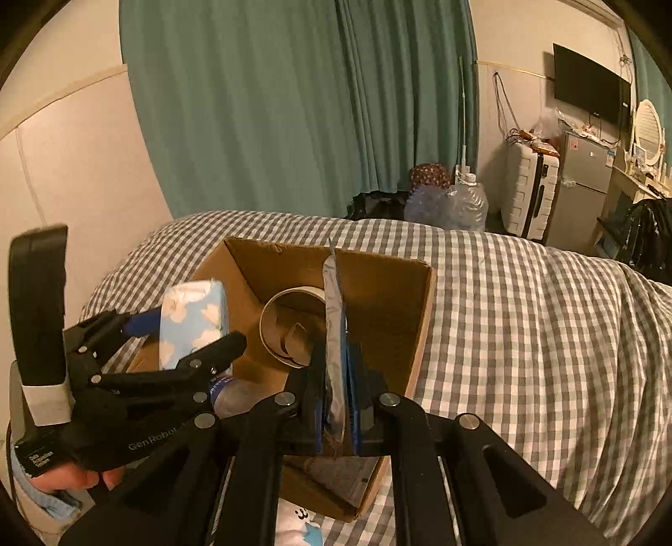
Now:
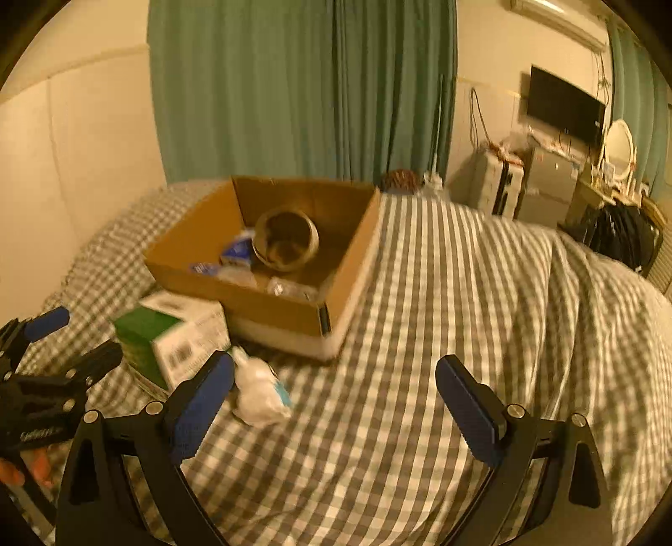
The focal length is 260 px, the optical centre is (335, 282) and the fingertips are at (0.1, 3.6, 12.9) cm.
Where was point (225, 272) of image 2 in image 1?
[227, 391]
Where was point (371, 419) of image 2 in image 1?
out of view
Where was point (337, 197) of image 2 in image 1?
[370, 270]
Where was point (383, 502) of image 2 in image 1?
out of view
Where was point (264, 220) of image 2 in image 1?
[273, 302]
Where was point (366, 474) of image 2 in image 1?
out of view
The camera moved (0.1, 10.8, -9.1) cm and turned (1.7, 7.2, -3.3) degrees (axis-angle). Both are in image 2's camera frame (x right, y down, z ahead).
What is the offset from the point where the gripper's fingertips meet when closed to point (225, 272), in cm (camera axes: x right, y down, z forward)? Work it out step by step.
Match in image 1: (227, 391)
Lens distortion: too large to triangulate
Depth ≈ 27.7 cm
Right of the camera ≈ -12.6 cm
Down from the camera ≈ -1.1 cm
Offset = (right, down, depth) - fingertips = (-12.6, -1.1, 27.7) - (0.1, 3.6, 12.9) = (-12.7, -4.7, 14.8) cm
Is that point where the fingertips would close? no
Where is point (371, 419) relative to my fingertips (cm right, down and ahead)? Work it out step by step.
Match in image 1: out of view, so can't triangulate
Depth ≈ 20.9 cm
Right of the camera ≈ 3.3 cm
Down from the camera ≈ 12.4 cm
Offset = (right, down, depth) - fingertips = (3.3, 12.4, 20.9) - (0.1, 3.6, 12.9) = (3.2, 8.8, 8.0) cm
Is that point where the fingertips would close? no
